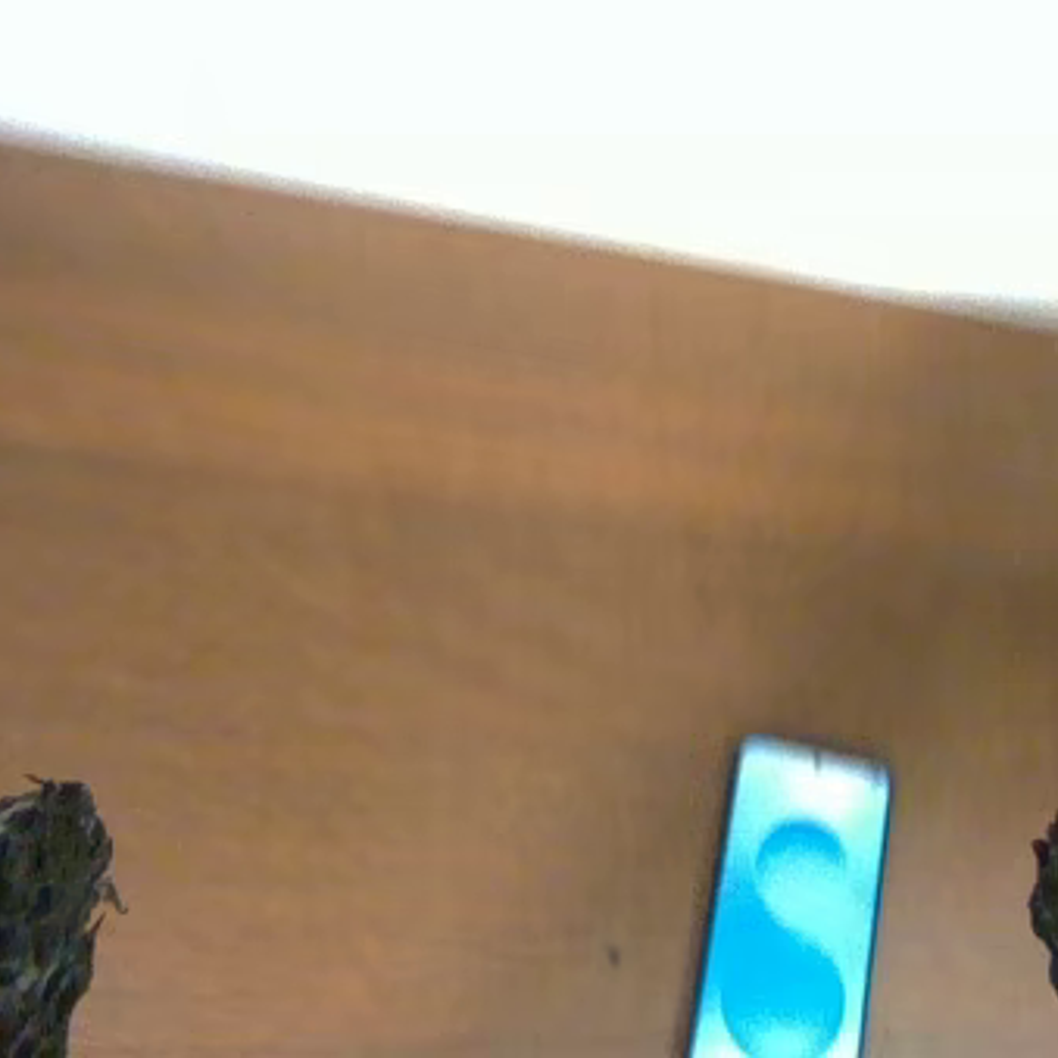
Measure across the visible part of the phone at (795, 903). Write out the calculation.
Physical size ≈ 7.3 cm
Edges: (717, 895), (878, 913)
Apparent size = √((878 - 717)² + (913 - 895)²) = 162 px
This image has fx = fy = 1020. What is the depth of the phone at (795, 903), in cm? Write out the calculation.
Distance from the camera = focal length · physical size / apparent size = 1020 · 7.3 / 162 = 46.0 cm
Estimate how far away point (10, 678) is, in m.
0.395
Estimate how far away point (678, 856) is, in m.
0.436
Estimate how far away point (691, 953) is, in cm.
42.6
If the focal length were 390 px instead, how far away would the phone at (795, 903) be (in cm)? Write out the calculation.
Distance from the camera = focal length · physical size / apparent size = 390 · 7.3 / 162 = 17.6 cm
